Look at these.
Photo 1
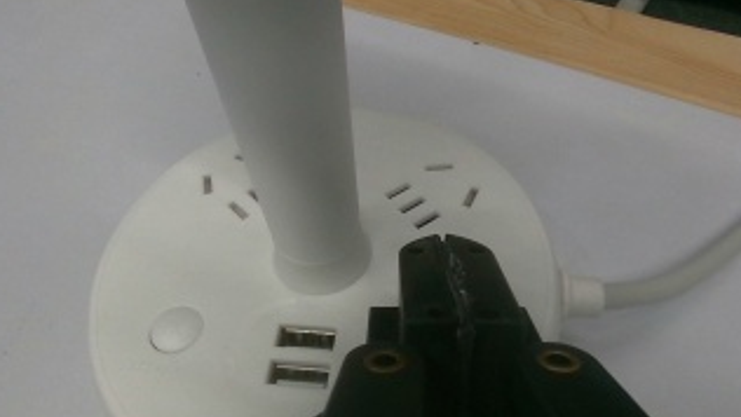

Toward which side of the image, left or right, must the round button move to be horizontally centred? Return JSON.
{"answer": "right"}

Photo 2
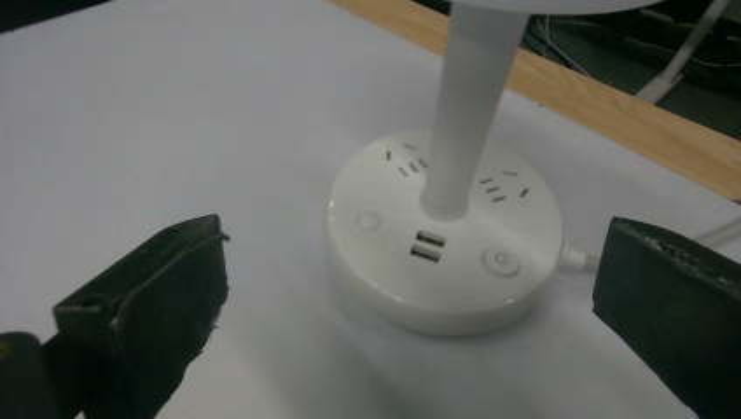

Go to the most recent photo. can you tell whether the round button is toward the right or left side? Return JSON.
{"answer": "right"}

